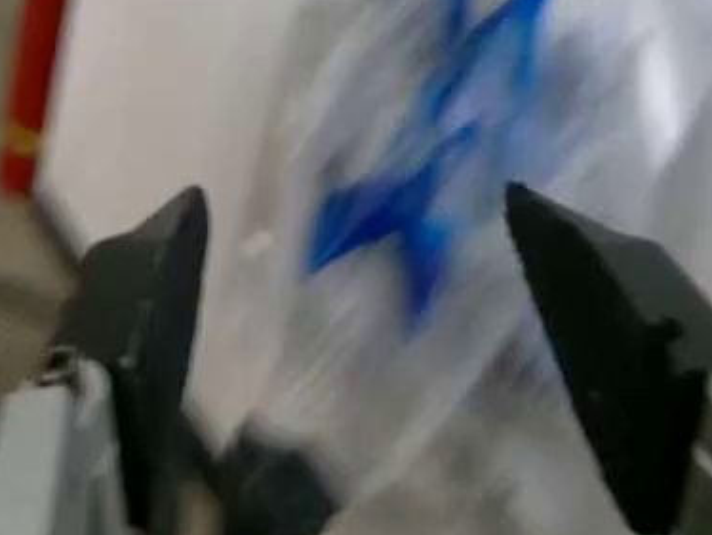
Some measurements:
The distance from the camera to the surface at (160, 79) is 0.727 m.
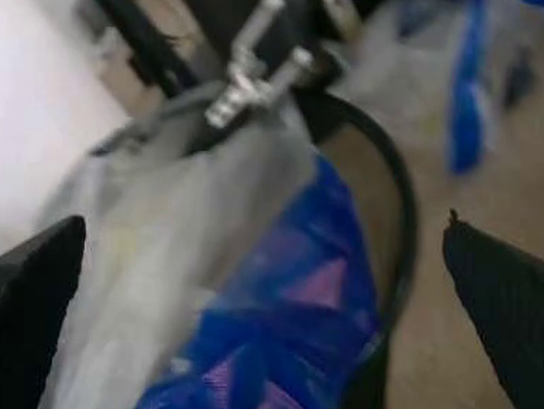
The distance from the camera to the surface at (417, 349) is 0.562 m.
